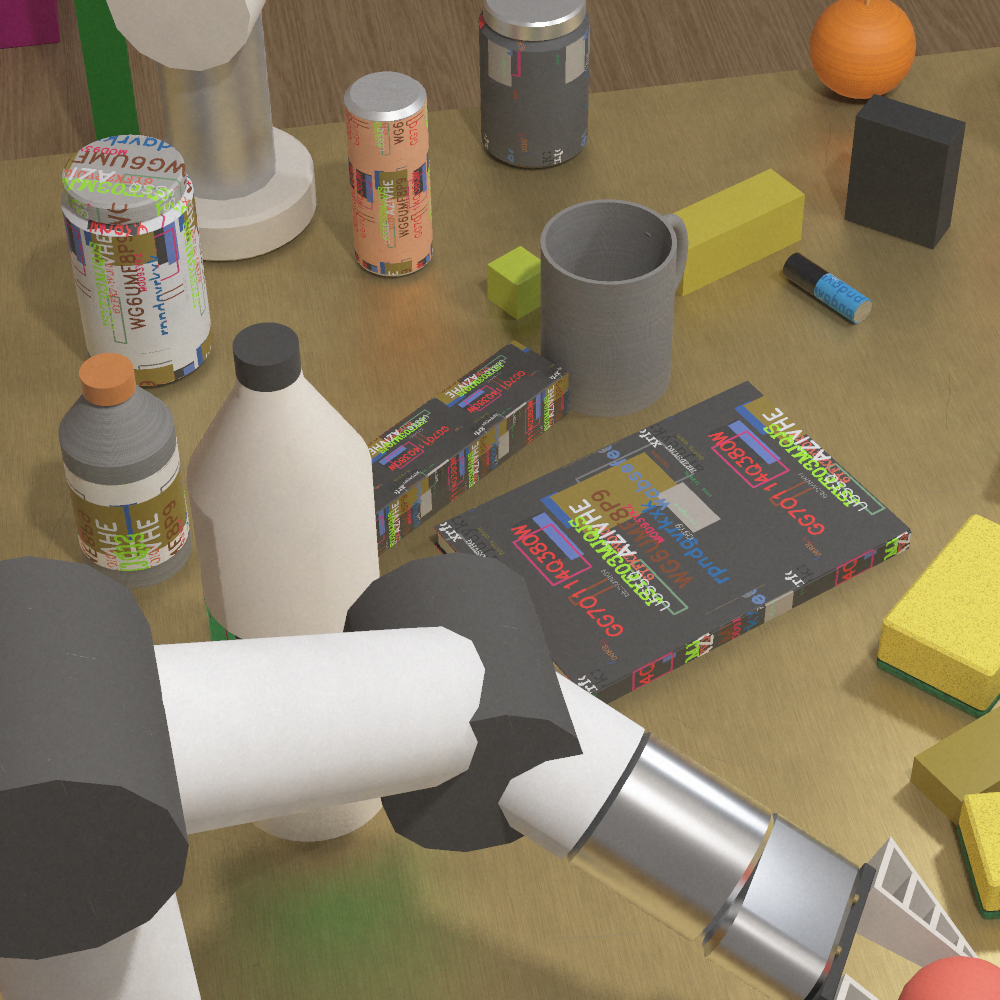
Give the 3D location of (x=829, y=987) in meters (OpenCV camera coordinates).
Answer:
(0.132, 0.195, 0.944)

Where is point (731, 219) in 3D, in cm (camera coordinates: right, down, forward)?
(15.4, -18.6, 156.9)

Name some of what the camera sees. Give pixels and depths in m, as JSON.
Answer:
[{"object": "sponge", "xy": [951, 623], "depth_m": 1.309}]

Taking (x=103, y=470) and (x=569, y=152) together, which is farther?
(x=569, y=152)

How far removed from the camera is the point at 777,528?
4.581ft

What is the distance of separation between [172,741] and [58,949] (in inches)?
2.84

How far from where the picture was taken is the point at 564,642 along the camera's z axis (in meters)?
1.334

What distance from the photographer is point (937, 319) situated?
1.553 meters

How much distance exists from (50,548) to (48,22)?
217.2 cm

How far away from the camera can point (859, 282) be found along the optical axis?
1.581 meters

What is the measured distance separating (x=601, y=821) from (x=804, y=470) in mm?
522

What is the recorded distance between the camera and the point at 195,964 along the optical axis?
1.202m

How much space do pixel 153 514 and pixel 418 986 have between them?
32.8cm

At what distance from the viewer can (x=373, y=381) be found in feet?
4.977

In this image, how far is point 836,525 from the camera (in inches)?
55.02

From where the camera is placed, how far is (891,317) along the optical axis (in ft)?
5.102

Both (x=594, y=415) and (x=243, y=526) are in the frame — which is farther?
(x=594, y=415)

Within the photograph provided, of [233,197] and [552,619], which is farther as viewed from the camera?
[233,197]
